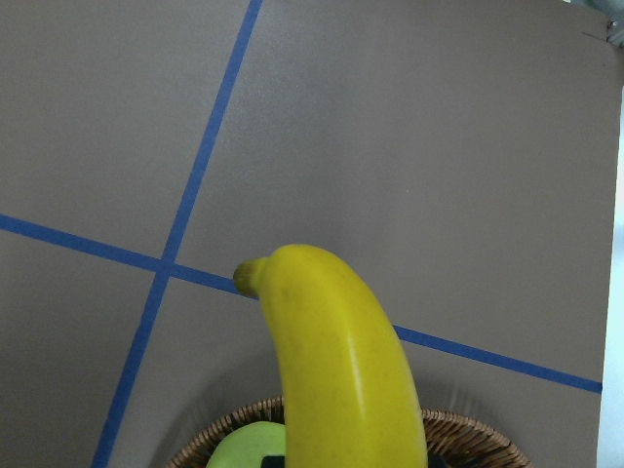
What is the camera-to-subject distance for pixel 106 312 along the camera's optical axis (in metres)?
0.321

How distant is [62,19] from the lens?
1.152 feet

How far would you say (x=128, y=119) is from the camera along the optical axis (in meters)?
0.350

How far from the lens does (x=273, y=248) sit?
1.182 ft

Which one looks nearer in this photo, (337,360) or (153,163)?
(337,360)

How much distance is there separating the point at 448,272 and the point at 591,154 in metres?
0.215

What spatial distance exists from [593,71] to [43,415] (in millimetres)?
598

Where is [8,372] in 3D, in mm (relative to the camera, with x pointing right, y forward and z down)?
(-203, 299, 94)

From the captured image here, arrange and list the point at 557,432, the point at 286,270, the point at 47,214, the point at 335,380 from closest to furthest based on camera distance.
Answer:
the point at 335,380 → the point at 286,270 → the point at 47,214 → the point at 557,432

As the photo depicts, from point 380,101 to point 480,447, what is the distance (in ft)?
0.975

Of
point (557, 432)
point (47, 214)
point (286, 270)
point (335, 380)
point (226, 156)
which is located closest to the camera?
point (335, 380)

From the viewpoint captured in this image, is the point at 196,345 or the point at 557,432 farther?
the point at 557,432

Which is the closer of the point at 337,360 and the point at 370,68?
the point at 337,360

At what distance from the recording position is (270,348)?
1.132 feet

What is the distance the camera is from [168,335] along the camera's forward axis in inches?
12.93

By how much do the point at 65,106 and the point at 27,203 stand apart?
0.078 meters

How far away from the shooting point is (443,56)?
43.8 centimetres

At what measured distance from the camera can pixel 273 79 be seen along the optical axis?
0.387 metres

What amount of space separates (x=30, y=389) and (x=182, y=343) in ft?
0.332

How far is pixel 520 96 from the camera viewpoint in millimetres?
453

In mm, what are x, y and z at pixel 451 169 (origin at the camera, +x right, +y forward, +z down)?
(129, 416, -59)

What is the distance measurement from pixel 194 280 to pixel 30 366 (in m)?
0.121

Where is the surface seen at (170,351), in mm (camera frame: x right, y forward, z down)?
(-103, 327, 87)
